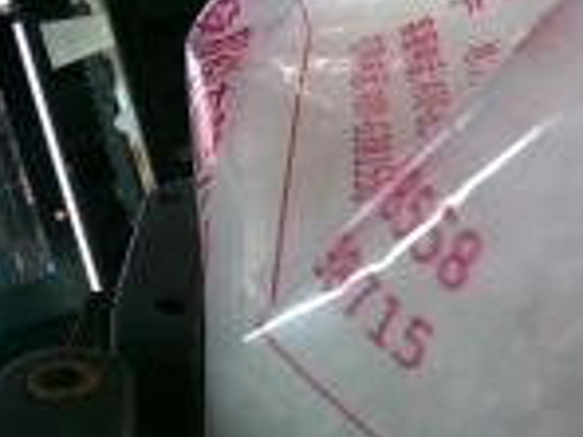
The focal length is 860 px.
Tell me whether point 108,242 is closer to the camera than point 64,375. (yes/no) Answer: No.
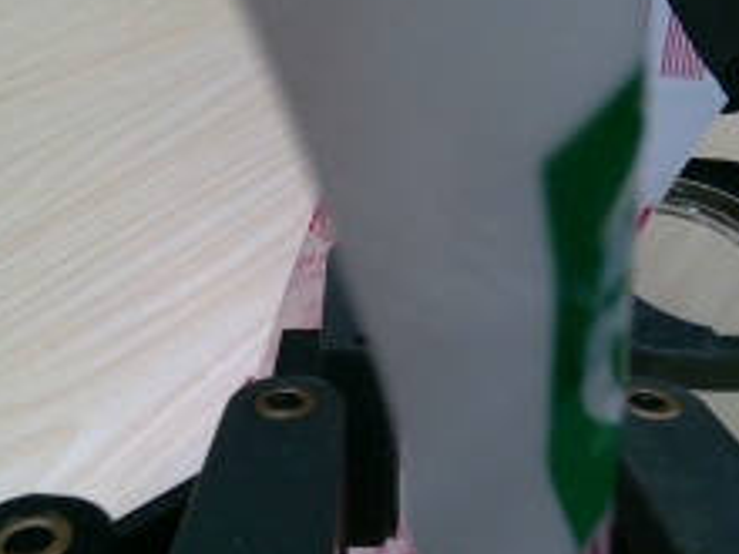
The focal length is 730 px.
Tell me whether point 300,518 is closer to the camera than point 186,424. (yes/no) Answer: Yes.
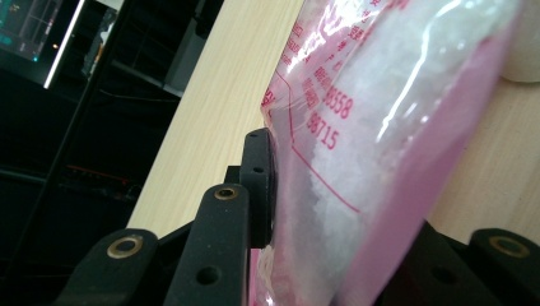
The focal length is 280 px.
Tell me whether point 499,196 is closer to the camera than the bag located at 382,128. (yes/no) Answer: No.
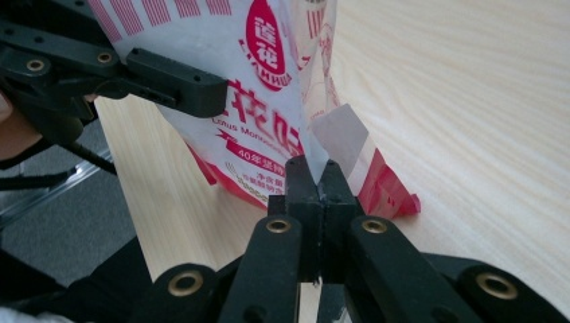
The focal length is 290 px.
Tell me whether point 140,158 is closer to the camera than point 330,308. (yes/no) Answer: No.
